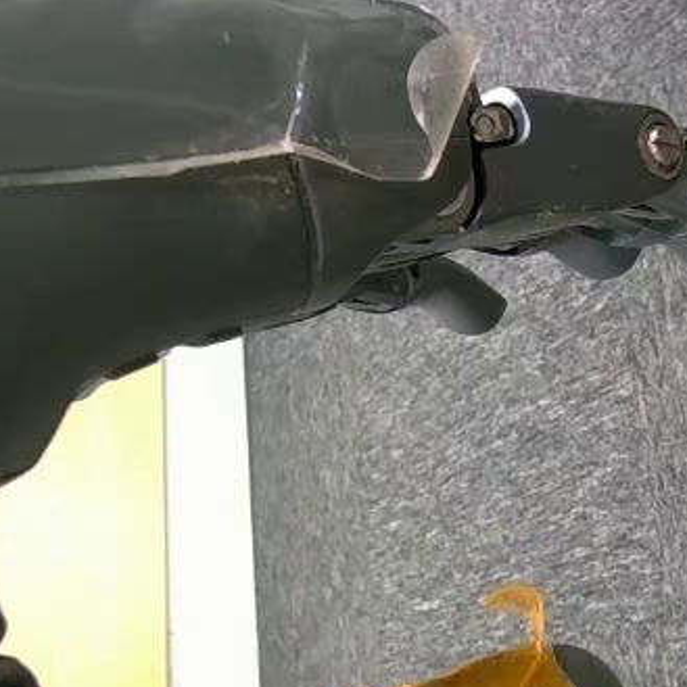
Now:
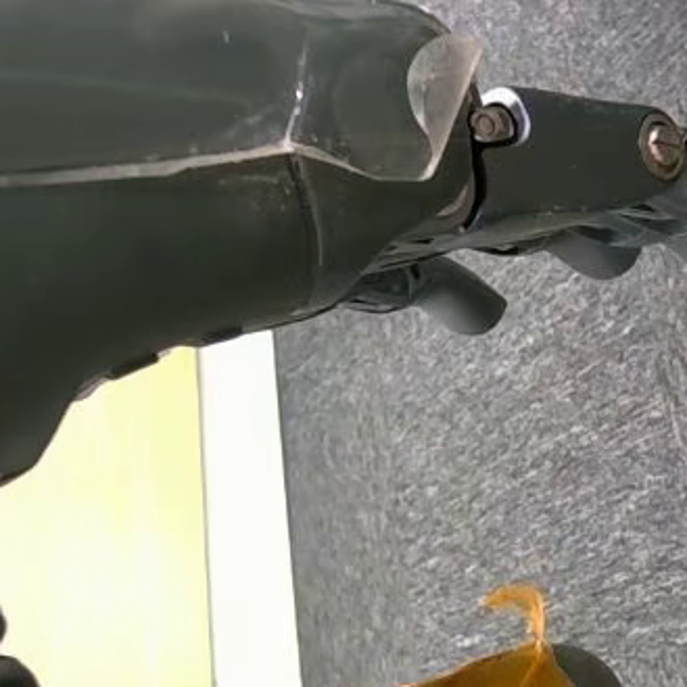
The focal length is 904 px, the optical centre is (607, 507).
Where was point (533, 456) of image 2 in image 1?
[500, 426]
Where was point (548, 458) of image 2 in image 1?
[514, 429]
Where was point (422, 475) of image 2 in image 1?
[388, 436]
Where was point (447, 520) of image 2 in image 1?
[411, 484]
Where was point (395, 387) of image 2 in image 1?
[364, 346]
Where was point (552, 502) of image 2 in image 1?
[516, 473]
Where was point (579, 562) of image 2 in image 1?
[540, 535]
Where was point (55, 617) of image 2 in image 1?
[7, 560]
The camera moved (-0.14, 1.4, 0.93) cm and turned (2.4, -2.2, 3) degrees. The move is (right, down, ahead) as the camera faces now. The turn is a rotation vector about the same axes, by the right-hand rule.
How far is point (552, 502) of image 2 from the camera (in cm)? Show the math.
Match in image 1: (516, 473)
Lens distortion: small
With the camera's turn undone = (516, 473) rotated by (-2.4, 2.2, -3) degrees = (550, 515)
Parallax in y = 515 - 502 = 13 px
Pixels from centre = 515 - 507 = 8 px
Depth = (focal length * move down - pixels from centre * move ahead) / parallax = (904 * 1.4 - 8 * 0.93) / 13 = (1265.6 - 7.44) / 13 = 1258.16 / 13 = 96.8 cm
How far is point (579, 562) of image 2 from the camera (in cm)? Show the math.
Match in image 1: (540, 535)
Lens distortion: small
With the camera's turn undone = (540, 535) rotated by (-2.4, 2.2, -3) degrees = (577, 575)
Parallax in y = 575 - 562 = 13 px
Pixels from centre = 575 - 507 = 68 px
Depth = (focal length * move down - pixels from centre * move ahead) / parallax = (904 * 1.4 - 68 * 0.93) / 13 = (1265.6 - 63.24) / 13 = 1202.36 / 13 = 92.5 cm
